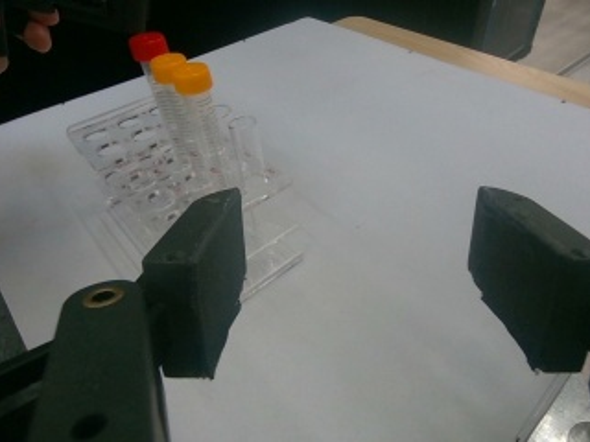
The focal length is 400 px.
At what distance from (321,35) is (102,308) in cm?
58.2

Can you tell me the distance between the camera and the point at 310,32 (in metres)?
0.587

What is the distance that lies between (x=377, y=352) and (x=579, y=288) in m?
0.172

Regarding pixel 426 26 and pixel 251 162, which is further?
pixel 426 26

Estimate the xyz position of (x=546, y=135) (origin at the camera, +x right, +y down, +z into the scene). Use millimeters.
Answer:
(238, -81, 358)

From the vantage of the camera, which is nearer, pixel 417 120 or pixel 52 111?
pixel 417 120

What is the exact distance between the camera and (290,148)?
0.378 metres

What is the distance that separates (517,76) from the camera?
47.6cm

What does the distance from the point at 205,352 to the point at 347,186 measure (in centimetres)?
27.0

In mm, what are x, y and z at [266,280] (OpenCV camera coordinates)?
(-18, 40, 269)

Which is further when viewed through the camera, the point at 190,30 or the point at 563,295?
the point at 190,30

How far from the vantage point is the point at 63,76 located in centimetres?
88.5

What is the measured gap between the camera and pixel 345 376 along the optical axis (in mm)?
217

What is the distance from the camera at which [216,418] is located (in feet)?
0.690

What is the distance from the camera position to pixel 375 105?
423mm

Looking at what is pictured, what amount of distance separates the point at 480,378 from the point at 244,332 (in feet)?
0.447

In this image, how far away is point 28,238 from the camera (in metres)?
0.323

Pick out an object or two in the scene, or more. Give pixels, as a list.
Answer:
- clear rack (150, 174)
